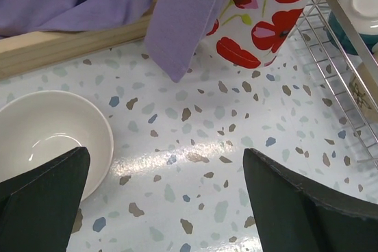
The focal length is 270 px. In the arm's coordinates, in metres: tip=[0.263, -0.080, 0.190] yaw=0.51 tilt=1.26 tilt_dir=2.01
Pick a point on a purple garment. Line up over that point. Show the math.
Purple garment: at (183, 4)
Spot straight below the gripper: (134, 191)
Error right in the image: about 0.010 m
Error up in the image: about 0.108 m
Image right, in the arm's axes = (cos(yaw), sin(yaw)) = (cos(0.51), sin(0.51)) = (0.873, 0.488)
Image up, in the arm's axes = (-sin(yaw), cos(yaw)) = (-0.488, 0.873)
Move = error right * image right + error up * image up = 0.010 * (0.873, 0.488) + 0.108 * (-0.488, 0.873) = (-0.044, 0.099) m
Goal = tip + move = (0.263, -0.080) + (-0.044, 0.099) = (0.219, 0.019) m
Distance to move = sqrt((-0.044)^2 + 0.099^2) = 0.108 m
Lined up before the move (within 0.02 m)? 0.108 >= 0.02, so no
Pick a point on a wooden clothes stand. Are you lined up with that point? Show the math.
Wooden clothes stand: at (46, 46)
Spot straight below the gripper: (134, 191)
Error right in the image: about -0.113 m
Error up in the image: about 0.147 m
Image right, in the arm's axes = (cos(yaw), sin(yaw)) = (cos(0.51), sin(0.51)) = (0.873, 0.488)
Image up, in the arm's axes = (-sin(yaw), cos(yaw)) = (-0.488, 0.873)
Move = error right * image right + error up * image up = -0.113 * (0.873, 0.488) + 0.147 * (-0.488, 0.873) = (-0.170, 0.073) m
Goal = tip + move = (0.263, -0.080) + (-0.170, 0.073) = (0.093, -0.007) m
Distance to move = sqrt((-0.170)^2 + 0.073^2) = 0.185 m
Lined up (within 0.02 m)? 0.185 >= 0.02, so no
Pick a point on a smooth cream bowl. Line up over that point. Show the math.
Smooth cream bowl: at (39, 131)
Spot straight below the gripper: (134, 191)
Error right in the image: about -0.110 m
Error up in the image: about 0.058 m
Image right, in the arm's axes = (cos(yaw), sin(yaw)) = (cos(0.51), sin(0.51)) = (0.873, 0.488)
Image up, in the arm's axes = (-sin(yaw), cos(yaw)) = (-0.488, 0.873)
Move = error right * image right + error up * image up = -0.110 * (0.873, 0.488) + 0.058 * (-0.488, 0.873) = (-0.124, -0.003) m
Goal = tip + move = (0.263, -0.080) + (-0.124, -0.003) = (0.139, -0.083) m
Distance to move = sqrt((-0.124)^2 + (-0.003)^2) = 0.124 m
Lined up before the move (within 0.02 m)? 0.124 >= 0.02, so no
